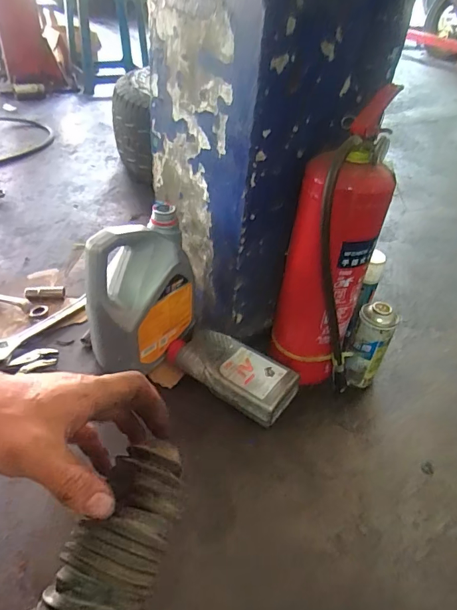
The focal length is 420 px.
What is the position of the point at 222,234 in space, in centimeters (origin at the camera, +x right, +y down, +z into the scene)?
(-1.1, -12.1, 73.1)

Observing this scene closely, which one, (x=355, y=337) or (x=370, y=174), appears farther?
(x=355, y=337)

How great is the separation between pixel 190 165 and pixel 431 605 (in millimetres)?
717

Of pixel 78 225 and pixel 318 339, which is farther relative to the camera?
pixel 78 225

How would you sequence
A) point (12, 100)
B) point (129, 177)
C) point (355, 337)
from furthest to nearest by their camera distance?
point (12, 100) → point (129, 177) → point (355, 337)

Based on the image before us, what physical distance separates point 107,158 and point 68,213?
42.3 cm

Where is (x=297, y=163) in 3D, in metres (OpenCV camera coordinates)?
(0.101, -0.207, 0.623)

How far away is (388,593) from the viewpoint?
1.771 ft

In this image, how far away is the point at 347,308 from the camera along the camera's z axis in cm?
68.5

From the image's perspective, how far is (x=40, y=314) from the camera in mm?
885

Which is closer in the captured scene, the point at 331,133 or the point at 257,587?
the point at 257,587

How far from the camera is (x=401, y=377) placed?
835 mm

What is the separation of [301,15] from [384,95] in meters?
0.148

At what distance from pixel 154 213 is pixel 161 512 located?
51.3 cm

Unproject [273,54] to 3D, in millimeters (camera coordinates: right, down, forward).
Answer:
(54, -304, 514)

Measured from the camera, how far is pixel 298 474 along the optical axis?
0.653 m

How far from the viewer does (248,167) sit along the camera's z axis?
1.961 feet

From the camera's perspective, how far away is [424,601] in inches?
21.12

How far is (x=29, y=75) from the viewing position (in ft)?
6.742

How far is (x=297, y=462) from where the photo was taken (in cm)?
66.7

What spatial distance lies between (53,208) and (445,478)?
117.8 centimetres

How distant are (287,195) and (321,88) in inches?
5.83

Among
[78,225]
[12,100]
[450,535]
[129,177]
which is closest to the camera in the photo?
[450,535]
